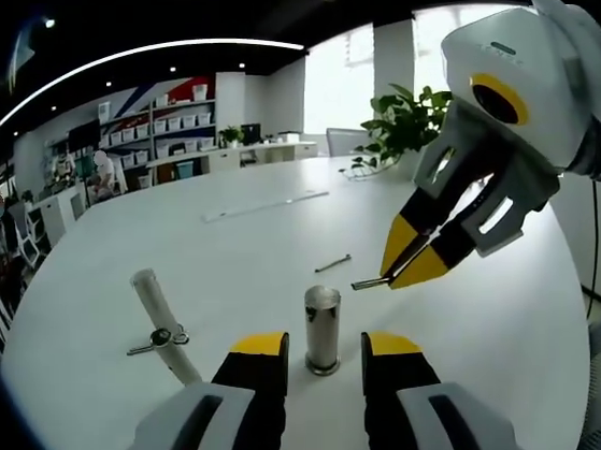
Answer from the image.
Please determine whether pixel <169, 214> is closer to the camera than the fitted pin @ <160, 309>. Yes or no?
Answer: No
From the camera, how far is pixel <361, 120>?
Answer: The depth is 328.3 cm.
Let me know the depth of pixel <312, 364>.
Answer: I'd say 13.2 cm.
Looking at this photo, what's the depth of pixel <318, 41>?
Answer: About 356.8 cm from the camera.
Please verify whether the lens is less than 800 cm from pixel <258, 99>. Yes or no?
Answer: Yes
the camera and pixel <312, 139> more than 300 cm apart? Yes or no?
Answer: Yes
